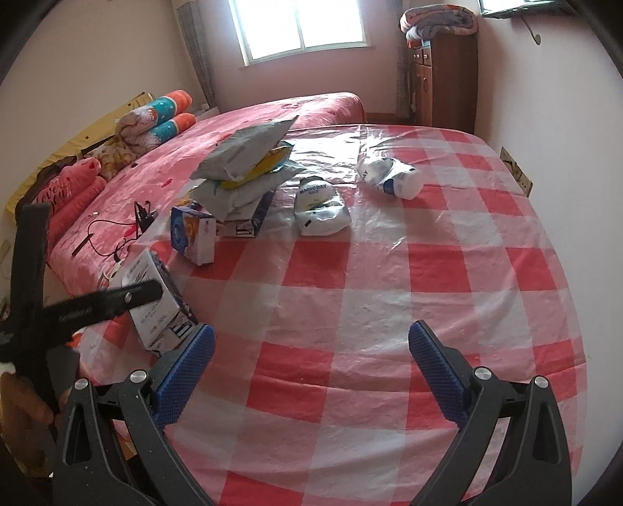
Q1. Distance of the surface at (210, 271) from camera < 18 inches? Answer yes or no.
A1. yes

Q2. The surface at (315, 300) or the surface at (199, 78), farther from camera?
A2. the surface at (199, 78)

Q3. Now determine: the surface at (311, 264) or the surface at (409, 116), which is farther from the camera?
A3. the surface at (409, 116)

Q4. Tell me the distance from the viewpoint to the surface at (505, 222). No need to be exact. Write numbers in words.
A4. eight inches

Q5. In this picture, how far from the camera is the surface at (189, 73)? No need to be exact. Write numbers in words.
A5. eighty-one inches

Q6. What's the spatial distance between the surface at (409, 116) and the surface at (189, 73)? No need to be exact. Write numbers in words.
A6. one hundred seven inches

